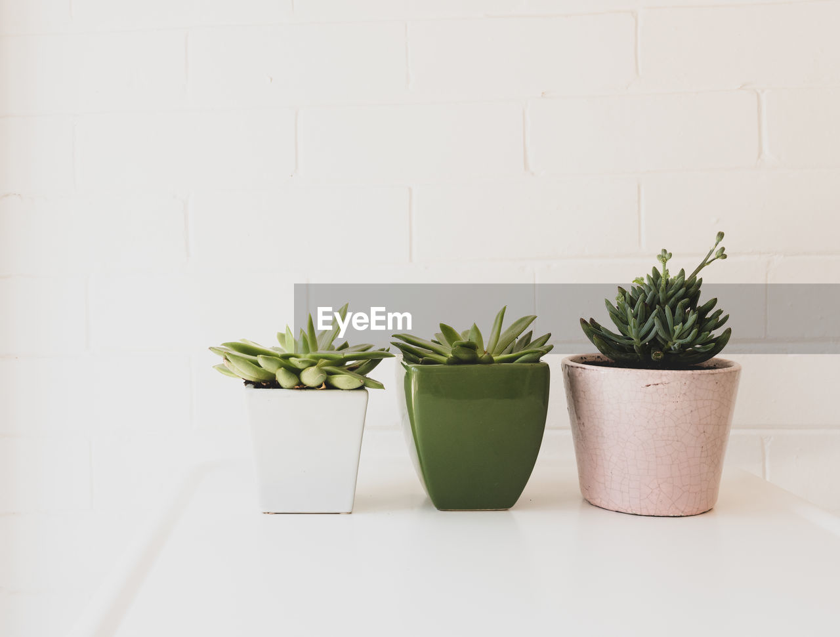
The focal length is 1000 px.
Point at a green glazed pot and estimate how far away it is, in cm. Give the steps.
Position in the image: (476, 431)
Edge pixels: (459, 510), (489, 366)
Apparent size = sqrt((489 - 459)^2 + (510 - 366)^2) = 147 px
Physical size: about 11.6 cm
Distance = focal length * physical size / apparent size = 1000 * 11.6 / 147 = 78.9 cm
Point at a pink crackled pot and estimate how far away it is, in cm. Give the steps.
Position in the image: (650, 433)
Edge pixels: (569, 409), (722, 453)
Apparent size = sqrt((722 - 569)^2 + (453 - 409)^2) = 159 px
Physical size: about 12.5 cm
Distance = focal length * physical size / apparent size = 1000 * 12.5 / 159 = 78.6 cm
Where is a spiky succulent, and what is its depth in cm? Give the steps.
Position in the image: (302, 361)
Edge pixels: (210, 349), (392, 356)
Apparent size = sqrt((392 - 210)^2 + (356 - 349)^2) = 182 px
Physical size: about 14.3 cm
Distance = focal length * physical size / apparent size = 1000 * 14.3 / 182 = 78.6 cm
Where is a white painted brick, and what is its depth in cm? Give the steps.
Position in the image: (644, 134)
Edge pixels: (527, 137), (756, 128)
Apparent size = sqrt((756 - 527)^2 + (137 - 128)^2) = 229 px
Physical size: about 22.7 cm
Distance = focal length * physical size / apparent size = 1000 * 22.7 / 229 = 99.1 cm
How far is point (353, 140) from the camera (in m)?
1.01
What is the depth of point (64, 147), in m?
1.02
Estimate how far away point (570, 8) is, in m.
1.00
